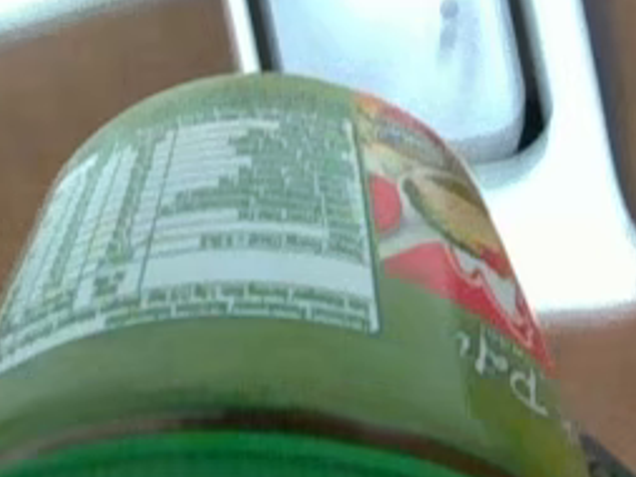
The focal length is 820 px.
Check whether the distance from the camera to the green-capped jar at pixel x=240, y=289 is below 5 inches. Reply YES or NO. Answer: YES
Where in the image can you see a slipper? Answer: I can't tell, because I don't see any slipper.
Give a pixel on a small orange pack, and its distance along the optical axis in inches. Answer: I don't see a small orange pack.
